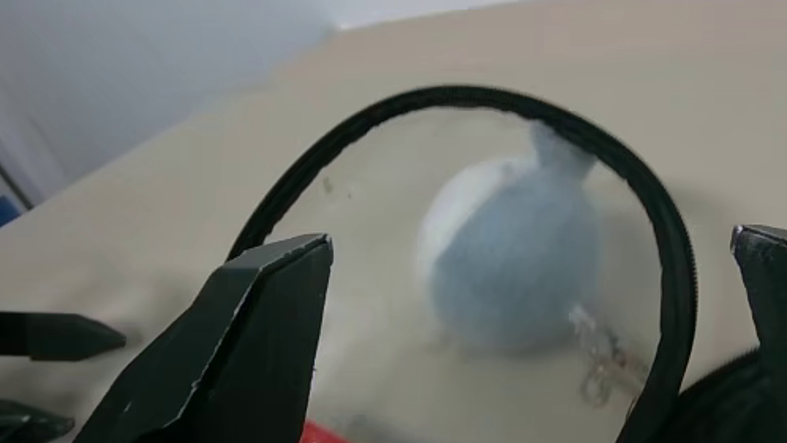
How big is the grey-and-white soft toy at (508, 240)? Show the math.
True span ~ 7.6 cm
Edge pixels: (508, 159), (508, 353)
Span in pixels = 353 - 159 = 194 px
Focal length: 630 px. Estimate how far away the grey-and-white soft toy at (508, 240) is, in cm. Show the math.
Depth = focal length * true span / span in pixels = 630 * 7.6 / 194 = 24.7 cm
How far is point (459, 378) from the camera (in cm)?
25.3
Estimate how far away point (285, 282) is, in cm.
8.1
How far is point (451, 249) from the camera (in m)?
0.230
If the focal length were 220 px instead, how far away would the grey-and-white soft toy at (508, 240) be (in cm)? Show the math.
Depth = focal length * true span / span in pixels = 220 * 7.6 / 194 = 8.6 cm
